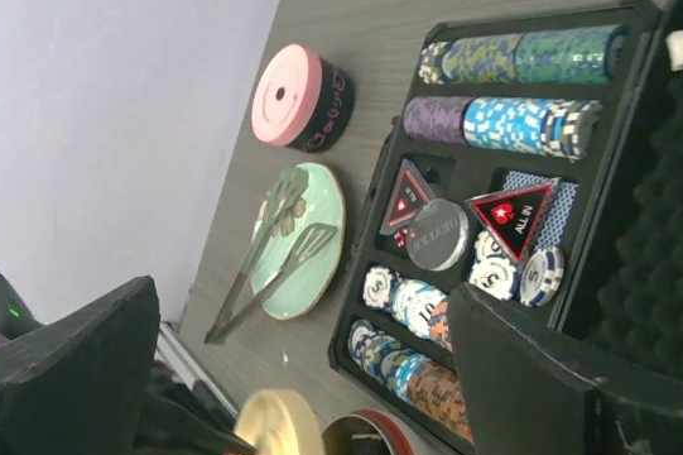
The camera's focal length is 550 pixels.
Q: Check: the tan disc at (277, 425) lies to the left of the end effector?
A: yes
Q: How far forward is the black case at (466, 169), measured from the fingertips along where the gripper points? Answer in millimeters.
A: About 230 mm.
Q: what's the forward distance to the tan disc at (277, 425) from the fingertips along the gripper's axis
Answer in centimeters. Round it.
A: Approx. 6 cm.
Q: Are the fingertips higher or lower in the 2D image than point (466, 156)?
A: Lower.
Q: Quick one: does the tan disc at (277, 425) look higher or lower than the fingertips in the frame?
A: Lower.
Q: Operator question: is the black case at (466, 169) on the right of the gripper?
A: yes
